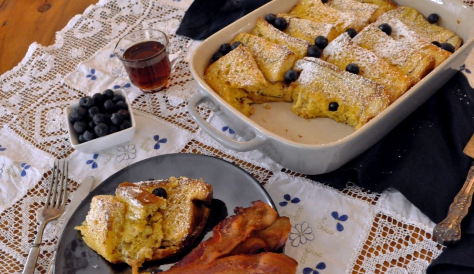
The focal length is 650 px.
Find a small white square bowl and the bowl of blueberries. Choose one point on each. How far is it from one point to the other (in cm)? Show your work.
Small white square bowl: at (105, 139), depth ~ 74.2 cm
Bowl of blueberries: at (100, 121), depth ~ 74.1 cm
Offset in the image plane ~ 2.1 cm
Depth offset = 74.2 - 74.1 = 0.1 cm
Total distance = sqrt(offset in the image plane**2 + depth offset**2) = sqrt(2.1**2 + 0.1**2) = 2.1 cm
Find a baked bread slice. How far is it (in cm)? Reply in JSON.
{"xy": [337, 91], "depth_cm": 72.0}
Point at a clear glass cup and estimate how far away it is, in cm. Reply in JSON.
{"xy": [145, 58], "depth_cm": 79.2}
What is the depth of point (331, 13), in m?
0.81
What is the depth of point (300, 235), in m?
0.66
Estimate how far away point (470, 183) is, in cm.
65.5
